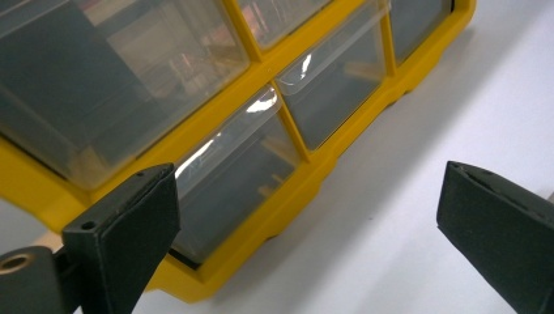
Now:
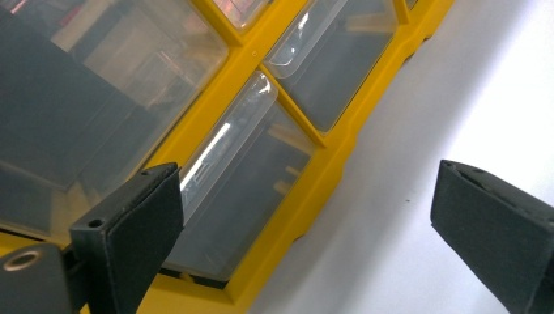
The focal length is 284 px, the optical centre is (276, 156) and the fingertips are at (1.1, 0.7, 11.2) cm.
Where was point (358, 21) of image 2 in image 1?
[354, 67]
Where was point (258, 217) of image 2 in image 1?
[239, 212]
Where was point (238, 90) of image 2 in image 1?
[248, 97]
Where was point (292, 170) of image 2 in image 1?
[276, 177]
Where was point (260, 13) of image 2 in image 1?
[280, 41]
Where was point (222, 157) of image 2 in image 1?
[214, 158]
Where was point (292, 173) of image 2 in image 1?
[276, 180]
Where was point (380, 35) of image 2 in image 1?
[370, 82]
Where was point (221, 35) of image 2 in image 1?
[246, 50]
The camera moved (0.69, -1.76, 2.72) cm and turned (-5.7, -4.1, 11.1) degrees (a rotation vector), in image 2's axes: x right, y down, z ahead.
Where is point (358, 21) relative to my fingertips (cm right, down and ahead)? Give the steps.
Same point in image 1: (354, 67)
Lens distortion: small
With the camera's turn undone = (354, 67) rotated by (5.7, 4.1, -11.1) degrees = (357, 16)
Parallax in y = 16 − 21 = -5 px, too small to triangulate
Depth ≈ 19.4 cm
Right of the camera = (x − centre x) × depth / focal length = (358 − 276) × 19.4 / 284 = 5.6 cm
Down from the camera = (y − centre y) × depth / focal length = (21 − 156) × 19.4 / 284 = -9.2 cm
From the fingertips = (right, down, depth) − fingertips = (5.6, -9.2, 19.4) − (1.1, 0.7, 11.2) = (4.5, -9.9, 8.2) cm
Is that point where the fingertips would close? no
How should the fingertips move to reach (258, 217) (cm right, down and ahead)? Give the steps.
Same point in image 1: (239, 212)
Lens distortion: small
With the camera's turn undone = (239, 212) rotated by (5.7, 4.1, -11.1) degrees = (268, 187)
Parallax in y = 187 − 217 = -30 px
Pixels from centre = 187 − 156 = 31 px
Depth = (focal length × move down − pixels from centre × move ahead) / parallax = (284 × (-1.76) − 31 × 2.72) / (-30) = (-499.84 − 84.32) / (-30) = -584.16 / (-30) = 19.5 cm
Right of the camera = (x − centre x) × depth / focal length = (258 − 276) × 19.5 / 284 = -1.2 cm
Down from the camera = (y − centre y) × depth / focal length = (217 − 156) × 19.5 / 284 = 4.2 cm
From the fingertips = (right, down, depth) − fingertips = (-1.2, 4.2, 19.5) − (1.1, 0.7, 11.2) = (-2.3, 3.5, 8.3) cm
Is that point where the fingertips would close? no
